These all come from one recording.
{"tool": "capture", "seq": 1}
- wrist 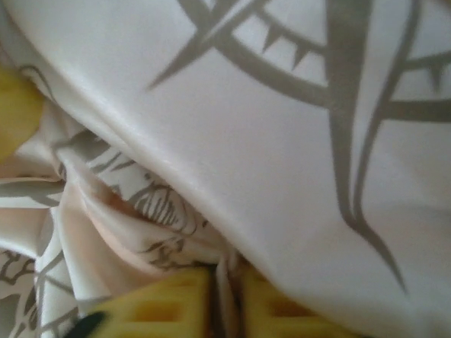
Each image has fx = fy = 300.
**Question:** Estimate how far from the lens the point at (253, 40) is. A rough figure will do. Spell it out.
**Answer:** two inches

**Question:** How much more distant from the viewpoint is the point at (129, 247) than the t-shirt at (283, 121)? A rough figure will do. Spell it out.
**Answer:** one inch

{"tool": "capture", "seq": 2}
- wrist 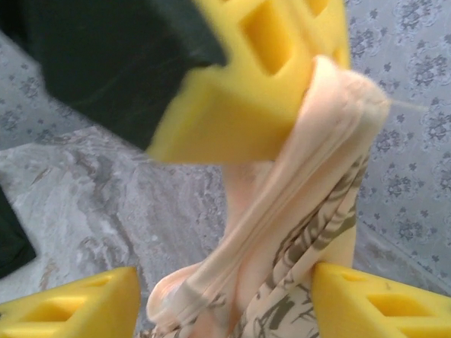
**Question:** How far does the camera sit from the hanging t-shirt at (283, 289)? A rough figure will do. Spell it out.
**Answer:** three inches

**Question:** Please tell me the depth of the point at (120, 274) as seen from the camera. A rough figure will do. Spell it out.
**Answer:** three inches

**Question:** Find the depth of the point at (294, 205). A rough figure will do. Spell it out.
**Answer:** three inches

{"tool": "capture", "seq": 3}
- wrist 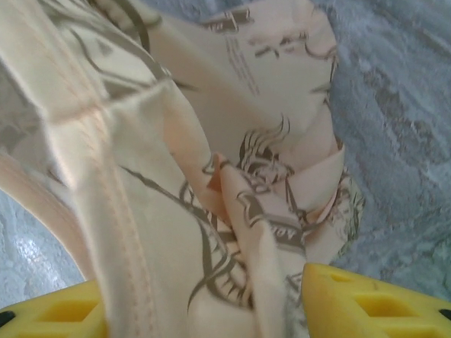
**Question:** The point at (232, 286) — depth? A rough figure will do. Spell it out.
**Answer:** four inches

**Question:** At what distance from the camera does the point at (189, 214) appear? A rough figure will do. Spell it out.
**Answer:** four inches

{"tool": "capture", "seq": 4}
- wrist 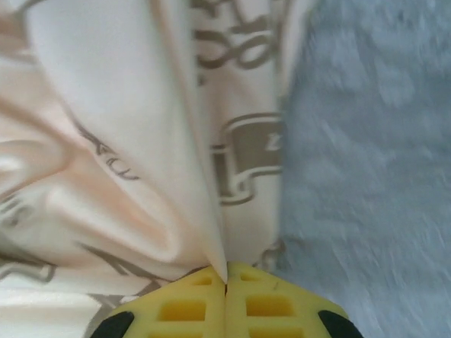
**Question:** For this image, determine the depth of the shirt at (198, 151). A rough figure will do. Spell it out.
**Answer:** four inches

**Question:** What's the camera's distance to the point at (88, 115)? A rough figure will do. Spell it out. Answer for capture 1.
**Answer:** three inches

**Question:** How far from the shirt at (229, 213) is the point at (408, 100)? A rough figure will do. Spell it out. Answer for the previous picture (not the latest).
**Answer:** eleven inches

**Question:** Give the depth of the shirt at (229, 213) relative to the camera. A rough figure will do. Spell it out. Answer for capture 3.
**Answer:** six inches

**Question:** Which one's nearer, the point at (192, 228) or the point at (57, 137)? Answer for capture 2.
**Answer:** the point at (192, 228)

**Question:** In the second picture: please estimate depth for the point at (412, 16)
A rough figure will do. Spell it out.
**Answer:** seventeen inches

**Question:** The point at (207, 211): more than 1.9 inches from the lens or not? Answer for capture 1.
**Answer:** yes

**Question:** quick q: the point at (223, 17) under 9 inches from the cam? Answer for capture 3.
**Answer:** no

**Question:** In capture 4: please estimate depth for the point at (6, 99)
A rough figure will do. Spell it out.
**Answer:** four inches

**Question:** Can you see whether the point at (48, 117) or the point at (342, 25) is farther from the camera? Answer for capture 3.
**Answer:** the point at (342, 25)

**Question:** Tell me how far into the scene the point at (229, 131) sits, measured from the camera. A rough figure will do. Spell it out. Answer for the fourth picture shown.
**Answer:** four inches

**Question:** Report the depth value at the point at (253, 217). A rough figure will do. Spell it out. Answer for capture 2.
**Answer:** three inches

